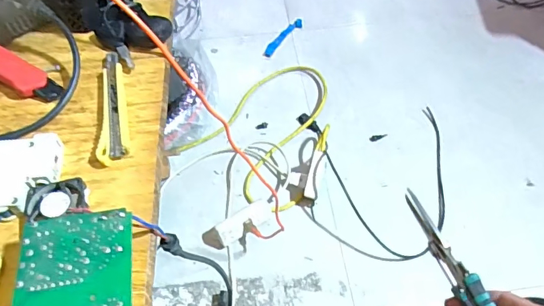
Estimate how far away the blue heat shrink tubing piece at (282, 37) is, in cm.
130.0
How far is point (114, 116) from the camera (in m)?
0.394
